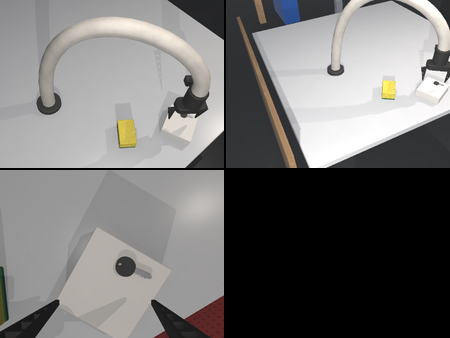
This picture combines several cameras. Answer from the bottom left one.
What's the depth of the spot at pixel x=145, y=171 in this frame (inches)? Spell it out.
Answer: seven inches
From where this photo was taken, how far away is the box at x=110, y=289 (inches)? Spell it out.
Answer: six inches
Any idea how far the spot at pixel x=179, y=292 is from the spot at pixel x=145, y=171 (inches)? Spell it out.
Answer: seven inches
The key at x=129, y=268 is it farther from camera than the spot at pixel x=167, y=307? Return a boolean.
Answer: false
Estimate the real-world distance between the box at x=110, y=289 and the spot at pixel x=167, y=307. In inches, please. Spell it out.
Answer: four inches
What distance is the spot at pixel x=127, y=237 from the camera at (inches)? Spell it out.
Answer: seven inches
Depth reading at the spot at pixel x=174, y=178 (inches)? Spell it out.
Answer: seven inches
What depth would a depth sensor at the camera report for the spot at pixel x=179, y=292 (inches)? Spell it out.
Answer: eight inches
